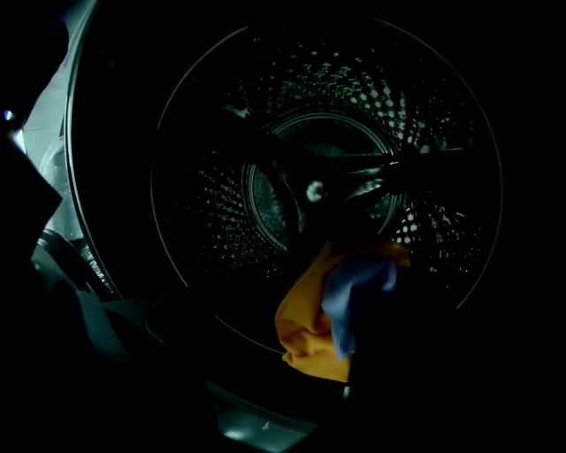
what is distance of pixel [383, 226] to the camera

14.6in

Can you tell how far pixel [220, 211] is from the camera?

14.9in

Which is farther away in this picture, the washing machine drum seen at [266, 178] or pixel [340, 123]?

The washing machine drum seen at [266, 178]

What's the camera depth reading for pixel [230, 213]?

16.5in

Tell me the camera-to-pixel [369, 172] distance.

13.1in

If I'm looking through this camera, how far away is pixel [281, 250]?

21.2in

